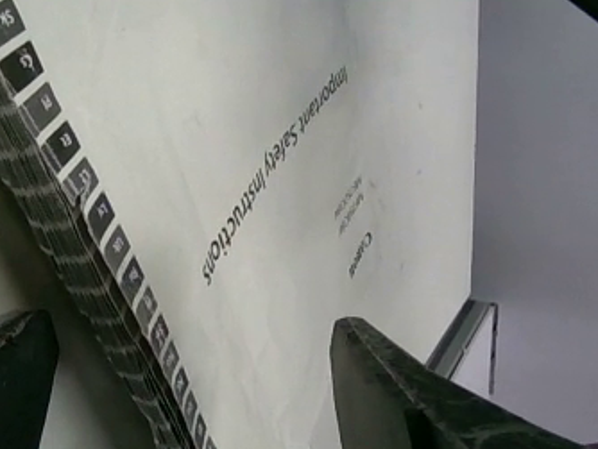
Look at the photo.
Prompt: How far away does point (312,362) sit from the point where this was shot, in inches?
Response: 11.5 in.

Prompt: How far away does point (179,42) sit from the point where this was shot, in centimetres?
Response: Roughly 18.7 cm from the viewpoint.

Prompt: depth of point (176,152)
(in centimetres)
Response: About 18.9 cm.

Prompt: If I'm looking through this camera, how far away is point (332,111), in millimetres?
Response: I'd say 290 mm.

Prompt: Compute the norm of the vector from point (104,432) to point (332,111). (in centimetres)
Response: Approximately 16.6 cm.

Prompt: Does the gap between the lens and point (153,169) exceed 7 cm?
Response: Yes

